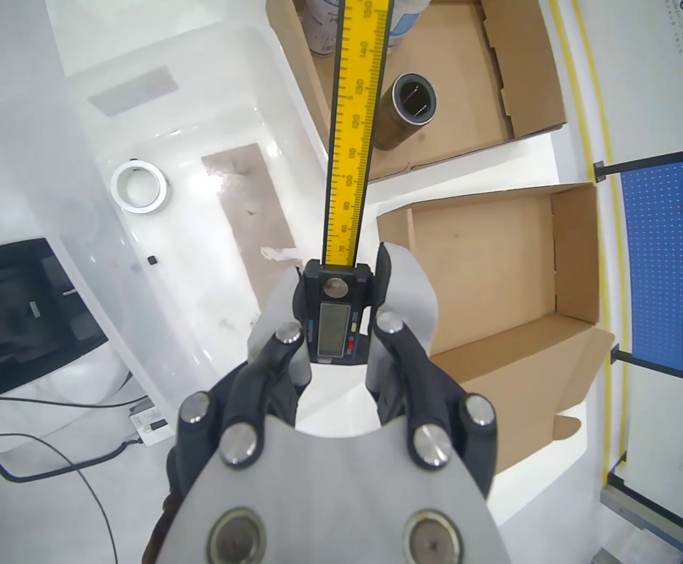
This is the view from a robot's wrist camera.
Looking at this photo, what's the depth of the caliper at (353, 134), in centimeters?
8.8cm
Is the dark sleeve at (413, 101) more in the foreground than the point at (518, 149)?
Yes
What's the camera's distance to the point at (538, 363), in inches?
13.3in
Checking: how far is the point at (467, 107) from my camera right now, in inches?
13.2in
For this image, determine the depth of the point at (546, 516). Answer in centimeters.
180.7cm
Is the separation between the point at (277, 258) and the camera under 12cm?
No
